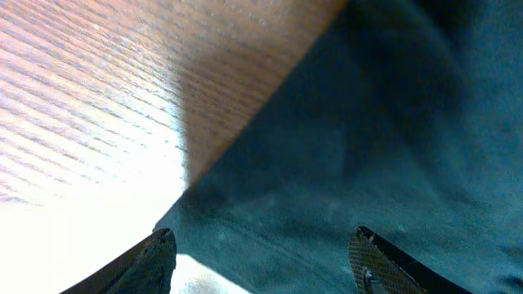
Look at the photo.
Before grasping the dark garment @ [378, 147], does the gripper need to go left?
A: No B: Yes
=> A
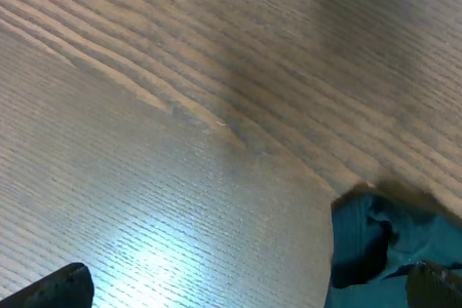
Before grasping the dark garment @ [390, 234], does the gripper need to go left?
A: No B: Yes
=> A
